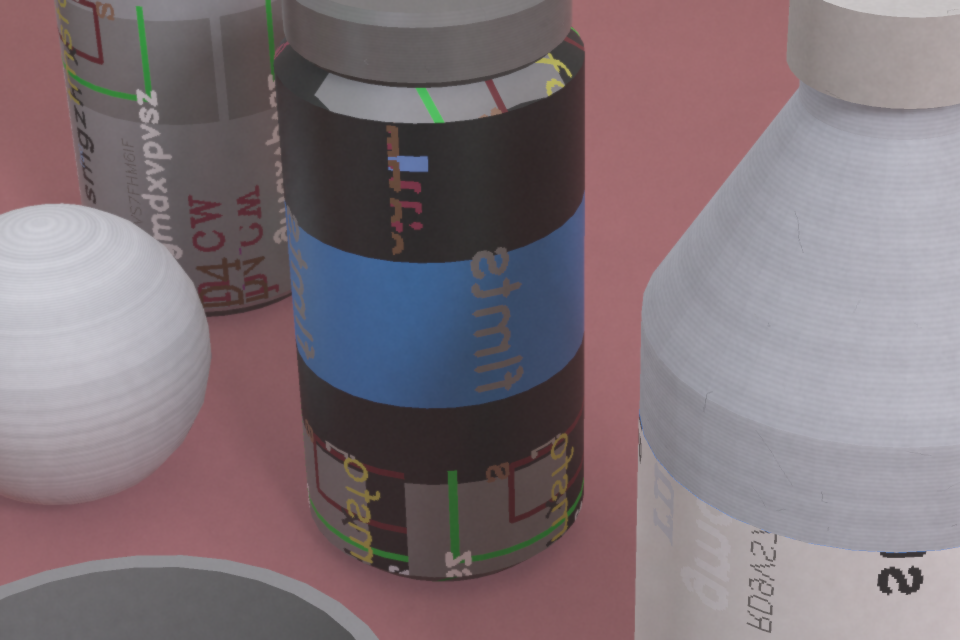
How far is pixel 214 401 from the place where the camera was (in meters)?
0.53

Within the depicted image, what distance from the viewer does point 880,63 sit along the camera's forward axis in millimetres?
282

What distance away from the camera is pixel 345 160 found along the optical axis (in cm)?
40.9

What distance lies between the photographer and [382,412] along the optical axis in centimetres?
43.6

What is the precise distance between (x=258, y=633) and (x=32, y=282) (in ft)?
0.46

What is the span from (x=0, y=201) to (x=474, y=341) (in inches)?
9.22

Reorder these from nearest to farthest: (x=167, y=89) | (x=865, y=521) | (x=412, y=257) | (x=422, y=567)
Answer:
1. (x=865, y=521)
2. (x=412, y=257)
3. (x=422, y=567)
4. (x=167, y=89)

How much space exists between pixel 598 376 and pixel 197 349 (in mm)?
108

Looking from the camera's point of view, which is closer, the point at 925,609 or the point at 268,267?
the point at 925,609

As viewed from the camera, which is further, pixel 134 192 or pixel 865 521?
pixel 134 192

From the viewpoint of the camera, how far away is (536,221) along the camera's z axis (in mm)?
420

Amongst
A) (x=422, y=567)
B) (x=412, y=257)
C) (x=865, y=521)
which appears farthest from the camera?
(x=422, y=567)

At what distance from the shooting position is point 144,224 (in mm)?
542

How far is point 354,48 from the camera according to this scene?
15.66 inches

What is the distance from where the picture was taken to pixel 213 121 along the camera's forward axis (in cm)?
52.5

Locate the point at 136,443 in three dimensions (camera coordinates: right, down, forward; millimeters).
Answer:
(-73, 26, 463)

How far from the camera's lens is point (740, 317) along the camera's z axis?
0.30 m

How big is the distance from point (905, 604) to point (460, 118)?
139 mm

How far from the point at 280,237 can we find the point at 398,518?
0.12 meters

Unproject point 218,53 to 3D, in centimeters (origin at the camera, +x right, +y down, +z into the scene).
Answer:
(-6.2, -6.3, 51.6)

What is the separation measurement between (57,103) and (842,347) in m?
0.42

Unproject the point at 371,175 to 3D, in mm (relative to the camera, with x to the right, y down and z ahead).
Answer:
(-20, -27, 408)
